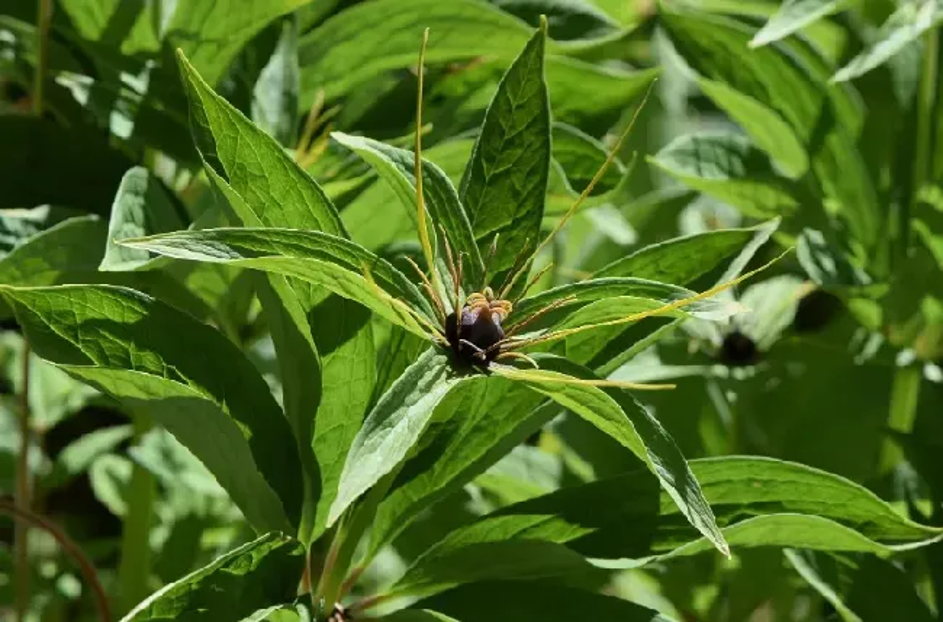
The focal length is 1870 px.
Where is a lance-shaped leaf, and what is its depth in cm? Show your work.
Location: (305, 266)
Edge pixels: (122, 242), (424, 297)
Size in the image = sqrt((424 - 122)**2 + (297 - 242)**2) = 307 px
Actual size ~ 4.5 cm
Distance = focal length * actual size / size in the image = 1870 * 4.5 / 307 = 27.4 cm
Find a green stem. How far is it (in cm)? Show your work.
Location: (921, 132)
Edge pixels: (901, 257), (936, 31)
Size in the image = sqrt((936 - 901)**2 + (257 - 31)**2) = 229 px
Actual size ~ 5.2 cm
Distance = focal length * actual size / size in the image = 1870 * 5.2 / 229 = 42.5 cm
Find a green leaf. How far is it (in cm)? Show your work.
Location: (663, 531)
Edge pixels: (415, 561), (942, 531)
Size in the image = sqrt((942 - 415)**2 + (561 - 531)**2) = 528 px
Actual size ~ 8.9 cm
Distance = focal length * actual size / size in the image = 1870 * 8.9 / 528 = 31.5 cm
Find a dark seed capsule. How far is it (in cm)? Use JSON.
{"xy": [475, 335], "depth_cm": 28.7}
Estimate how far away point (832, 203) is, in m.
0.409
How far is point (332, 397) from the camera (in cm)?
30.7
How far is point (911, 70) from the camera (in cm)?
43.2
